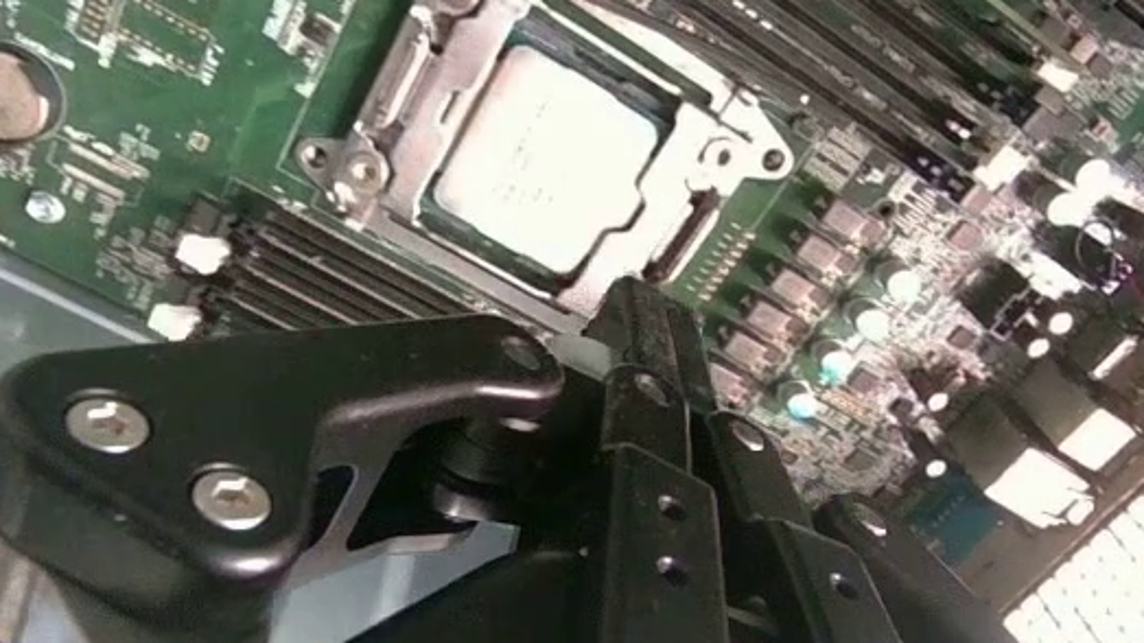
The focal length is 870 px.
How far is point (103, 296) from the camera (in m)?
0.228
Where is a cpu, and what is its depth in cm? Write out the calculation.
Position in the image: (541, 156)
Edge pixels: (506, 246), (596, 86)
Apparent span = √((596 − 506)² + (246 − 86)²) = 184 px
Real span ≈ 4.4 cm
Distance from the camera = focal length × real span ÷ apparent span = 870 × 4.4 ÷ 184 = 20.8 cm
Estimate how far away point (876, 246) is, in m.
0.223
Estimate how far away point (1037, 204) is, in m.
0.216
